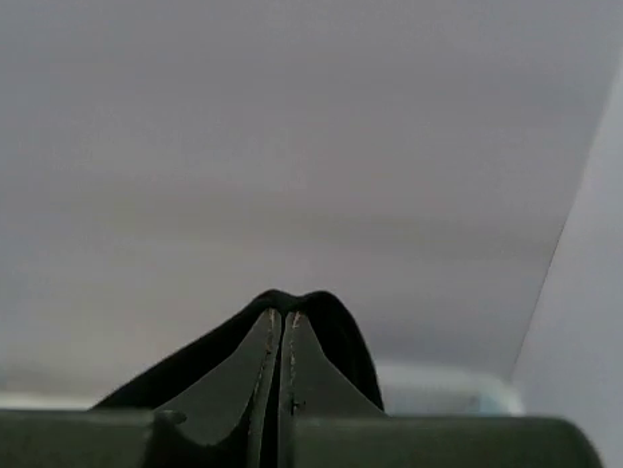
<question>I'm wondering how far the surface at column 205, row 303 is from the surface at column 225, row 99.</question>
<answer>0.299 m.</answer>
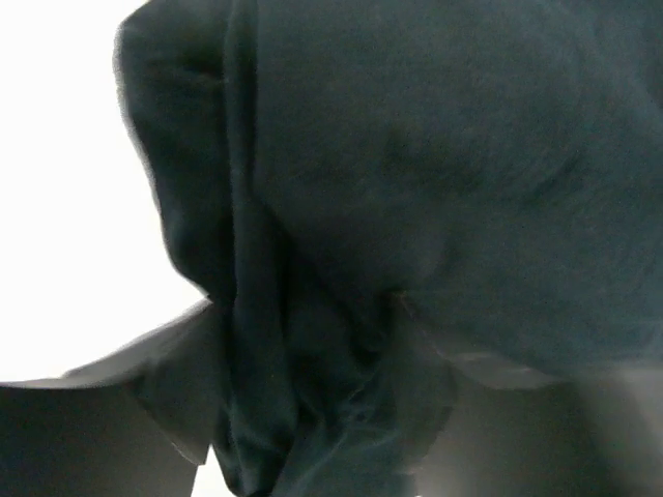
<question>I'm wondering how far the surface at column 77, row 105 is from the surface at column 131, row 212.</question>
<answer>0.033 m.</answer>
